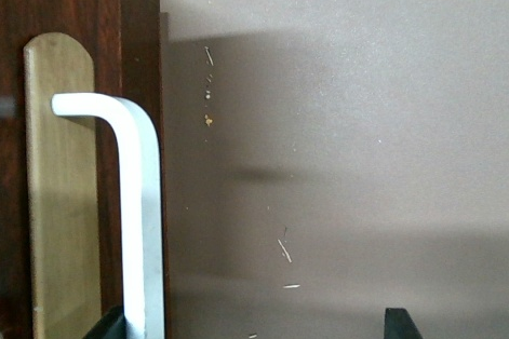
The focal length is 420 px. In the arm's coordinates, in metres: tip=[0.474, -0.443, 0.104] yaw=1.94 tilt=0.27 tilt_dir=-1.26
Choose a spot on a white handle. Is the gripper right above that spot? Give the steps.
White handle: pixel (141, 252)
Where the gripper would land: (319, 242)
Error right in the picture: about -0.026 m
Error up in the picture: about 0.035 m (as if seen from straight overhead; perspective puts the point's pixel below the landing spot)
Picture right, in the arm's axes = (cos(yaw), sin(yaw)) = (cos(1.94), sin(1.94)) = (-0.361, 0.933)
Picture up, in the arm's axes = (-sin(yaw), cos(yaw)) = (-0.933, -0.361)
Move = error right * picture right + error up * picture up = -0.026 * (-0.361, 0.933) + 0.035 * (-0.933, -0.361) = (-0.023, -0.037) m
Goal = tip + move = (0.474, -0.443) + (-0.023, -0.037) = (0.451, -0.480) m
Distance to move = sqrt((-0.023)^2 + (-0.037)^2) = 0.044 m
Lined up (within 0.02 m)? 0.044 >= 0.02, so no
